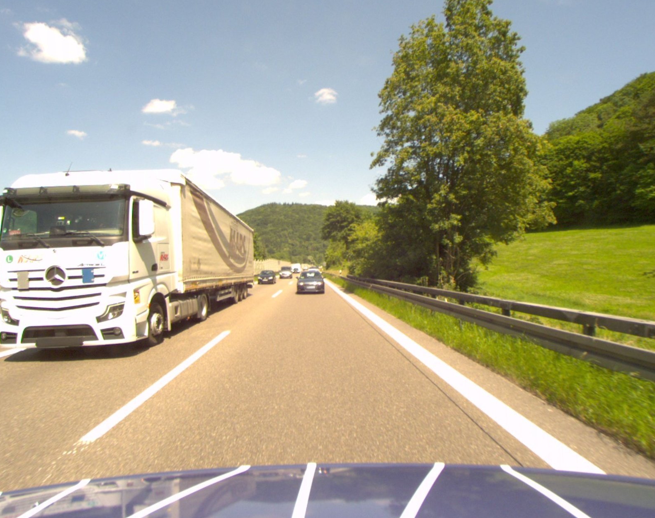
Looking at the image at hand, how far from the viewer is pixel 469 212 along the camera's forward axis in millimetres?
19880

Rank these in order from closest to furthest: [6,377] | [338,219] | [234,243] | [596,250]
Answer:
[6,377]
[234,243]
[596,250]
[338,219]

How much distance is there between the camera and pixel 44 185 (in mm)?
6847

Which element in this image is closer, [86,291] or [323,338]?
[86,291]

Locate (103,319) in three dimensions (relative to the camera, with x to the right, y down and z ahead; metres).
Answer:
(-3.96, 1.07, 6.44)

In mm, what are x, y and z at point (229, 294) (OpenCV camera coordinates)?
(-4139, 1484, 15553)

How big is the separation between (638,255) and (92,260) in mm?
59313

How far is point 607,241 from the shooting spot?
2423 inches

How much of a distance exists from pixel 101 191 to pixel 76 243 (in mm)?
1055

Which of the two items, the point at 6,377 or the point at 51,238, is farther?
the point at 51,238

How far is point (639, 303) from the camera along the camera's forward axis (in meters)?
27.2

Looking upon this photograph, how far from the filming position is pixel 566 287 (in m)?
36.8

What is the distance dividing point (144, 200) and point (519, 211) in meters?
16.5

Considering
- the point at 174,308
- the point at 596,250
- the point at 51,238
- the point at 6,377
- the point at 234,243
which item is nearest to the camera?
the point at 6,377

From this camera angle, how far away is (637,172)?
80520 millimetres

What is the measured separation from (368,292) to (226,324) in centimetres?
951

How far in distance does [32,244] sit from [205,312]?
5737 millimetres

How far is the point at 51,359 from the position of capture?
696 centimetres

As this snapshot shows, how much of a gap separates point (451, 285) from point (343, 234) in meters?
61.5

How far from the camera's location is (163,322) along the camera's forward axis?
8.38 meters

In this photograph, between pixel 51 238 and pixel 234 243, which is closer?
pixel 51 238

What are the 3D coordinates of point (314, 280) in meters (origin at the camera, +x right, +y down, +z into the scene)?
(-0.89, 1.42, 23.90)

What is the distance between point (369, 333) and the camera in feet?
30.8
